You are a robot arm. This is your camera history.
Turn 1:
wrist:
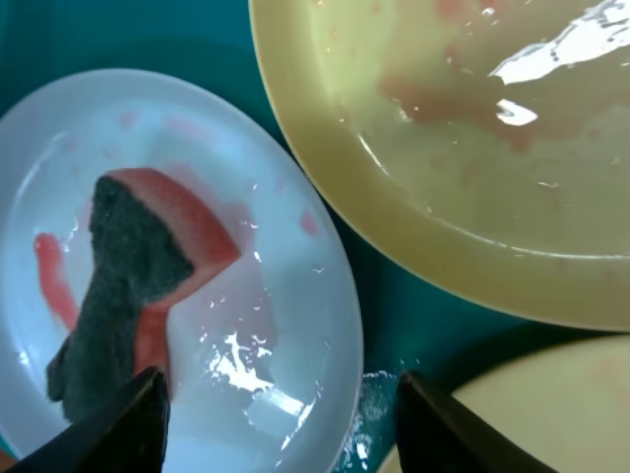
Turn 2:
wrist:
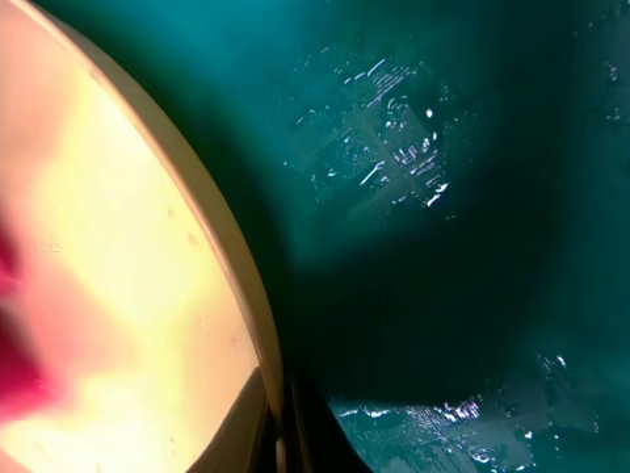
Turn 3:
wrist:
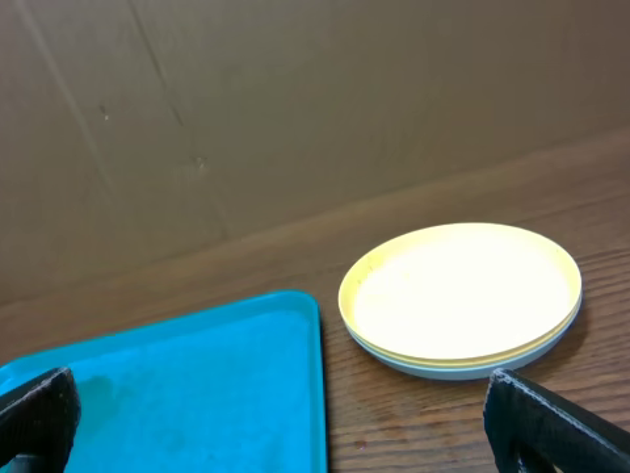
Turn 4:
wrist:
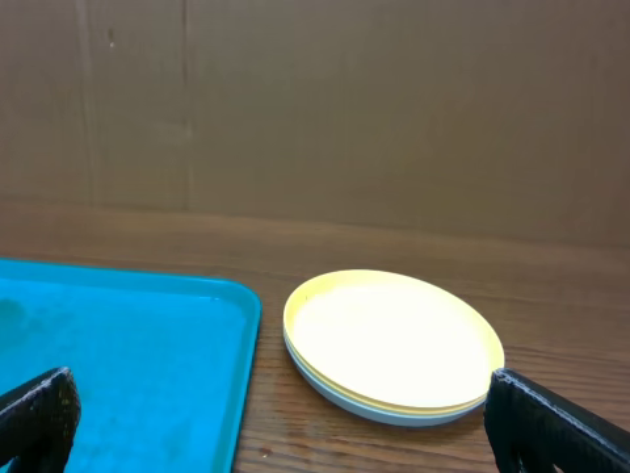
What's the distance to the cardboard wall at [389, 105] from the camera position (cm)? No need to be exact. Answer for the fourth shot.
Estimated at 57 cm.
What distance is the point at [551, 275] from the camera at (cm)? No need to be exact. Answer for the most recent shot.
Estimated at 56 cm.
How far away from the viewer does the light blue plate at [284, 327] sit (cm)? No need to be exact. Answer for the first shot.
It's about 16 cm away.
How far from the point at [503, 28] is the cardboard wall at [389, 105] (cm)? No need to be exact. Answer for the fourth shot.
Roughly 16 cm.
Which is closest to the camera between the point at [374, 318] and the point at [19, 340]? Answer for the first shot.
The nearer one is the point at [374, 318].
